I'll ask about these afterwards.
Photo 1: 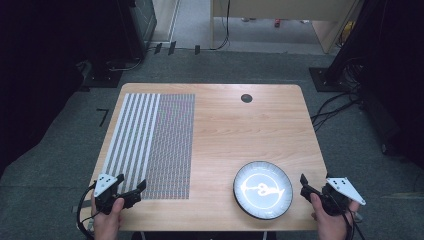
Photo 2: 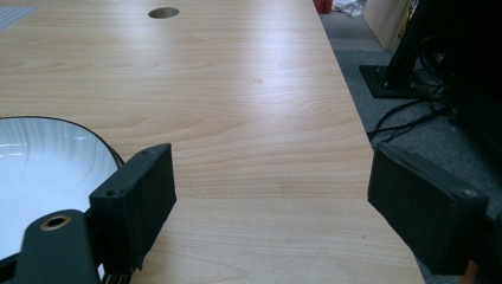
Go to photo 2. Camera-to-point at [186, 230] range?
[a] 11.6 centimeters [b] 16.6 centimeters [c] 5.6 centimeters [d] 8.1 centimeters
[b] 16.6 centimeters
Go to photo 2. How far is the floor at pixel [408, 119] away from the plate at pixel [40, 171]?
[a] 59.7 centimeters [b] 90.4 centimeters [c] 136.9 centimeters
[c] 136.9 centimeters
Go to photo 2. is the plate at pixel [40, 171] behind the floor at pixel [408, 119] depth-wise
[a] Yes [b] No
[b] No
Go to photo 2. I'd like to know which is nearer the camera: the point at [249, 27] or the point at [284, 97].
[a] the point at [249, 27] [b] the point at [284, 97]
[b] the point at [284, 97]
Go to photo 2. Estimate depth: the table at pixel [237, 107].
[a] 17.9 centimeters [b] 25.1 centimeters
[b] 25.1 centimeters
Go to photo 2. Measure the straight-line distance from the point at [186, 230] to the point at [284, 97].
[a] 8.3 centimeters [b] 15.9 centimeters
[b] 15.9 centimeters
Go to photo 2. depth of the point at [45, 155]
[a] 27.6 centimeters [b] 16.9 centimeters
[b] 16.9 centimeters
